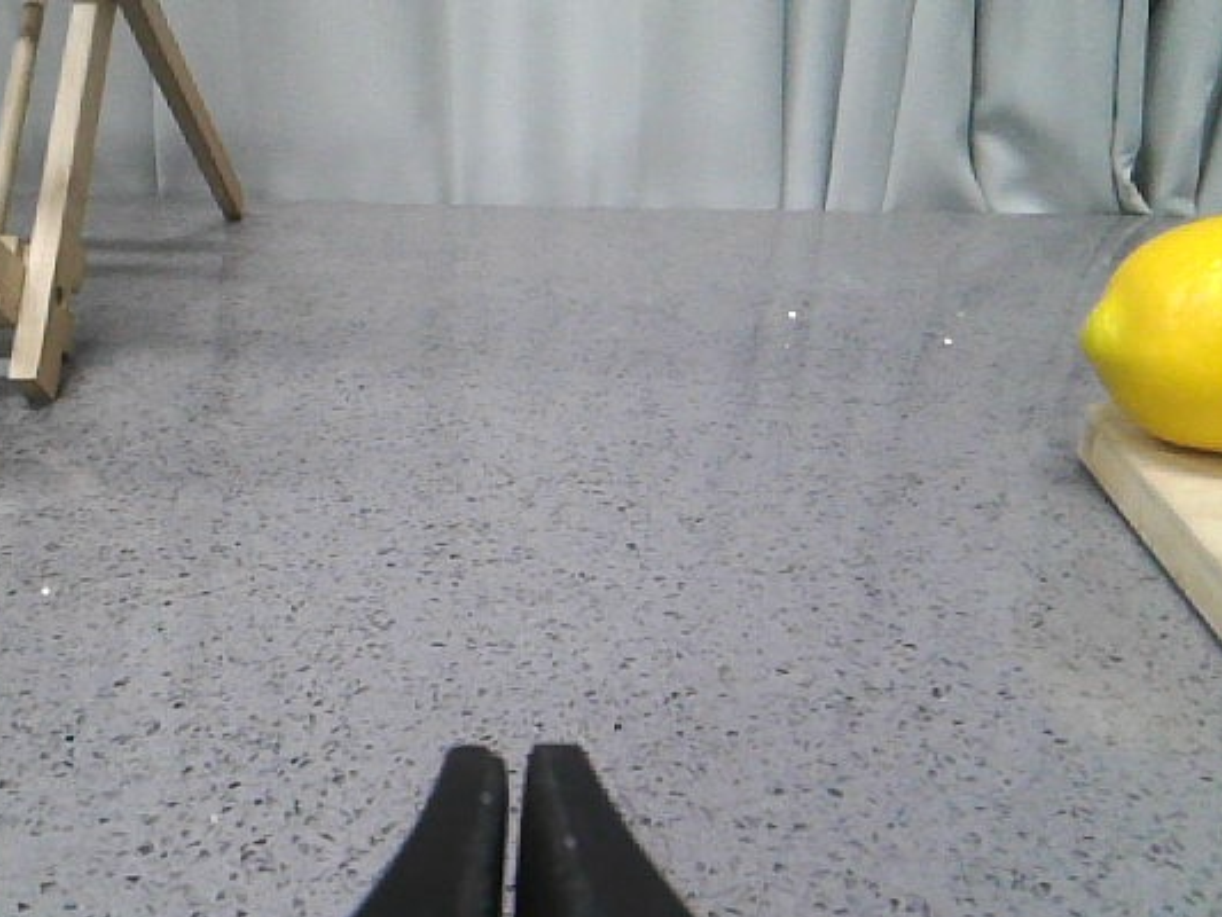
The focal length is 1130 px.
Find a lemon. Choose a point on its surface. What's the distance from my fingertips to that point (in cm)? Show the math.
Where the fingertips would meet: pixel (513, 825), depth ≈ 11.6 cm
Lemon: pixel (1165, 338), depth ≈ 29.5 cm
Forward = object depth - fingertip depth = 29.5 - 11.6 = 17.9 cm
Right of the fingertips ≈ 16.8 cm
Down from the fingertips ≈ -7.6 cm
Distance = sqrt(forward^2 + right^2 + down^2) = sqrt(17.9^2 + 16.8^2 + (-7.6)^2) = 25.7 cm
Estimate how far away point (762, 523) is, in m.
0.32
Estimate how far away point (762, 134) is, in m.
0.66
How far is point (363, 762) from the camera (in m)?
0.23
